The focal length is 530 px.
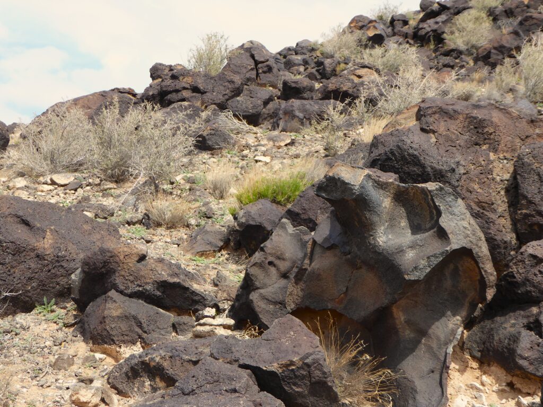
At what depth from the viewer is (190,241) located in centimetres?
617

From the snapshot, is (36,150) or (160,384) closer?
(160,384)

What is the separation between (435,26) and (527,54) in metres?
8.76

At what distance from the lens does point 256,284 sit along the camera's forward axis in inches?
171

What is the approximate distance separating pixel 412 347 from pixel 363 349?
1.17ft

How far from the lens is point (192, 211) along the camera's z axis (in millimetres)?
7305

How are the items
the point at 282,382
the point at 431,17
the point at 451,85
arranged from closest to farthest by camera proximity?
the point at 282,382 → the point at 451,85 → the point at 431,17

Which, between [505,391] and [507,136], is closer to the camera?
[505,391]

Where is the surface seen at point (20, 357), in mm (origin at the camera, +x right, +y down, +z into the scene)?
(-1807, 1109, 3789)

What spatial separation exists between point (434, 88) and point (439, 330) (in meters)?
8.13

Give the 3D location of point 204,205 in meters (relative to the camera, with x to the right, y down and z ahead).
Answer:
(-0.95, 0.03, 7.45)

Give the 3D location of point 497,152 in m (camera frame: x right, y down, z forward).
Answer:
(1.86, -0.42, 4.32)

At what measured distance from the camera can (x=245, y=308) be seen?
436cm

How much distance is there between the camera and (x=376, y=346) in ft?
12.2

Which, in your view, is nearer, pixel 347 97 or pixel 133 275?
pixel 133 275

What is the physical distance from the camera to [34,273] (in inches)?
181

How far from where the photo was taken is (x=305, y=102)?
12070 millimetres

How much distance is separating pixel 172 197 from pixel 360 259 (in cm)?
460

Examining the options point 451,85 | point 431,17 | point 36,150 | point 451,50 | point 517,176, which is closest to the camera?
point 517,176

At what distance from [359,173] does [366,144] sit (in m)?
3.79

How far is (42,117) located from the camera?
1062 cm

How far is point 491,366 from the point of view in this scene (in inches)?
137

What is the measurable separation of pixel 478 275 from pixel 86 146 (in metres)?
7.34
